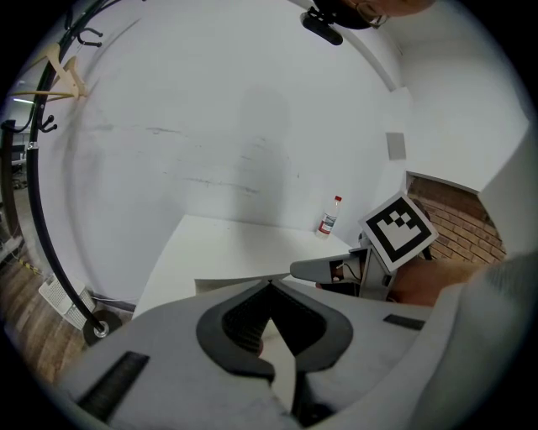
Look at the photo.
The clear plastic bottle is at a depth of 58.4 centimetres.
